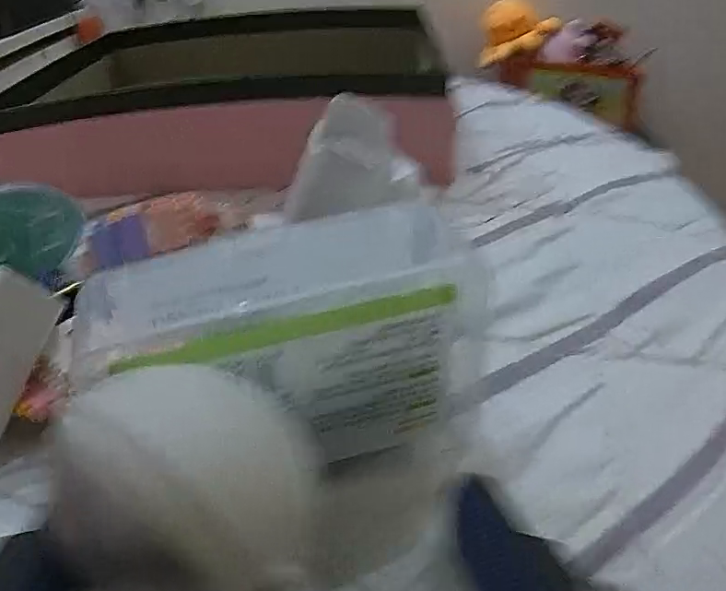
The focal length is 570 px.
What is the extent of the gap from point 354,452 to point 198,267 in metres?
0.056

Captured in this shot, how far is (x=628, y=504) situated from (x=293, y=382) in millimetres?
90

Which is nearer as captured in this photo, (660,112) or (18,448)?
(18,448)

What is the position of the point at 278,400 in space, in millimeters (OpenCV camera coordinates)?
(-17, 22, 117)

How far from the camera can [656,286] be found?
0.201 metres

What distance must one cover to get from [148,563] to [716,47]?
1.722m

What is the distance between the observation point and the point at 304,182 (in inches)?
8.07

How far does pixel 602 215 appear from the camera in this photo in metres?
0.246

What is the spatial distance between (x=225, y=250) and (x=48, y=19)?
1478 millimetres

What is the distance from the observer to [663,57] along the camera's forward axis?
1.292 m

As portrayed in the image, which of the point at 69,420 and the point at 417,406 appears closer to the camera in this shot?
the point at 69,420

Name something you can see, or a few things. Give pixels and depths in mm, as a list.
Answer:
- white round figurine (183,517): 73 mm
- green label (310,327): 111 mm

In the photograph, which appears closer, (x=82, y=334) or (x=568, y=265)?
(x=82, y=334)

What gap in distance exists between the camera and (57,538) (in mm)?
78

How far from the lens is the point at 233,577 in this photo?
0.075 meters

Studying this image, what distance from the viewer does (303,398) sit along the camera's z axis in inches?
4.66

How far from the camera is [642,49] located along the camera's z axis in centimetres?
128.9

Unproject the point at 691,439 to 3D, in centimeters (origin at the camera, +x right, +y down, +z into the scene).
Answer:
(9.7, 3.9, 14.2)
